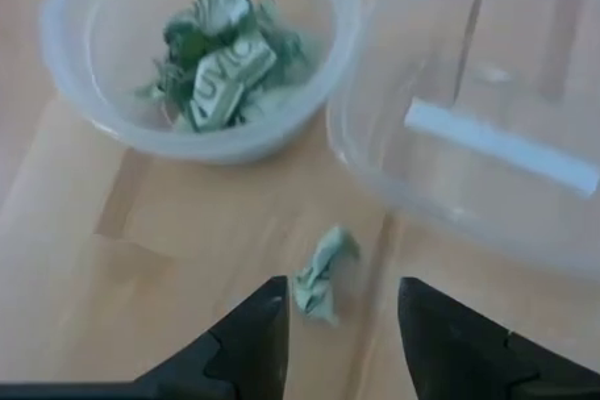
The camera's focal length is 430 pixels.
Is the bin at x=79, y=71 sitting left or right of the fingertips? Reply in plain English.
To reach the bin at x=79, y=71, the hand has to go left.
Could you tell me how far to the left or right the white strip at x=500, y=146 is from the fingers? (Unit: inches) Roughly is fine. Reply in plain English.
Lining my fingers up with the white strip at x=500, y=146 takes a sideways move of 4 in right.
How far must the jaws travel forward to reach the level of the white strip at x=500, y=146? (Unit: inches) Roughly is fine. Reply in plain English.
Depth-wise, along the approach, the white strip at x=500, y=146 lies in front of the fingers by 5 in.
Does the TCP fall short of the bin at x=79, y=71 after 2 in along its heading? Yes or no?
yes
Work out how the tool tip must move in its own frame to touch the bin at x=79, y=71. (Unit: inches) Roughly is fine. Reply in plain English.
The TCP reaches the bin at x=79, y=71 after a tool-frame translation of 4 in left, 2 in up and 4 in forward.
